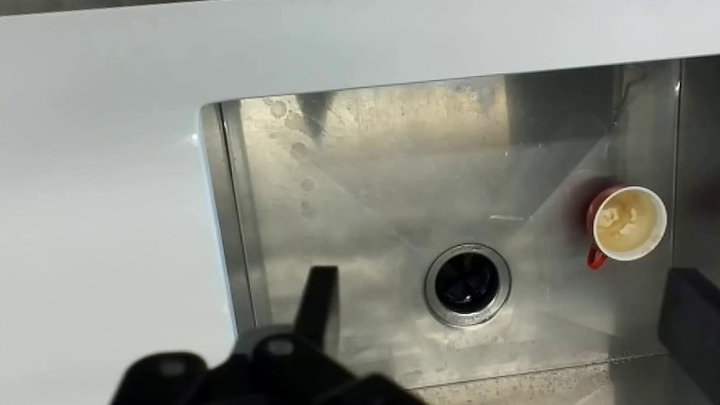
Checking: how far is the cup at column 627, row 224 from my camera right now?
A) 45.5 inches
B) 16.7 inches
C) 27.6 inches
C

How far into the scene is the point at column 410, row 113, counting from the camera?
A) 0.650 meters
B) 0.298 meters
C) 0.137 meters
A

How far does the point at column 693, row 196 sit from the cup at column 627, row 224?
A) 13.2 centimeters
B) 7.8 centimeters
B

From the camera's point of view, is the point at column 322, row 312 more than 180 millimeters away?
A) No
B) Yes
A

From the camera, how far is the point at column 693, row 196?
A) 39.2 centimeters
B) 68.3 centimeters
B

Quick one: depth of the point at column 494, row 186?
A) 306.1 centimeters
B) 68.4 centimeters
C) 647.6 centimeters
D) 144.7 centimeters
B

